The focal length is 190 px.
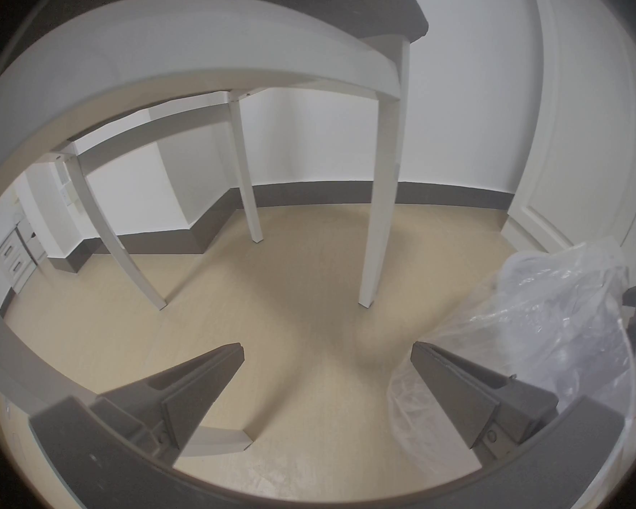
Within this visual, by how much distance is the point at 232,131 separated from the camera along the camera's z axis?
349 mm

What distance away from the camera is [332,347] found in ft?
1.018

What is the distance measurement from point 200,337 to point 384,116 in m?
0.472

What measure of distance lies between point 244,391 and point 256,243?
15.89 inches

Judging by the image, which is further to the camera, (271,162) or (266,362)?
(271,162)

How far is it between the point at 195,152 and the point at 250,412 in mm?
663

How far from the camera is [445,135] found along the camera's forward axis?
0.515 meters

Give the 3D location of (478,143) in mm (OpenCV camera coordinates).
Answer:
(620, -436, 505)

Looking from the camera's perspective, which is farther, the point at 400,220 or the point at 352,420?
the point at 400,220

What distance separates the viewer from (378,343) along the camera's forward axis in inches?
12.11

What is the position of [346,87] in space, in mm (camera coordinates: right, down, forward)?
(18, -115, 100)

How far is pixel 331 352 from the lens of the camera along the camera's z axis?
30.3 centimetres

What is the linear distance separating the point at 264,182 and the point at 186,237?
347 millimetres

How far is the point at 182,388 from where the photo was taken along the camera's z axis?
47mm

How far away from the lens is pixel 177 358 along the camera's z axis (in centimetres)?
28.9

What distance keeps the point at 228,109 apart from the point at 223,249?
38.4cm

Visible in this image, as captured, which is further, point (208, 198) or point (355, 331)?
point (208, 198)

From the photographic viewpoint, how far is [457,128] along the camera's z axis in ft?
1.601

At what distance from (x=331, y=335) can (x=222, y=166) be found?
2.252 ft

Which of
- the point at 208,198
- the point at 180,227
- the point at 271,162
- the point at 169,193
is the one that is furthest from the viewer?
the point at 271,162

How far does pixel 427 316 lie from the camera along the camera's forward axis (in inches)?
13.25

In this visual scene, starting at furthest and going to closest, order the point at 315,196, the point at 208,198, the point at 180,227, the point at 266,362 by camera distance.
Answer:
the point at 315,196
the point at 208,198
the point at 180,227
the point at 266,362

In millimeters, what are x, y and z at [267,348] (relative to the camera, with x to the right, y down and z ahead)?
(-93, 172, 313)
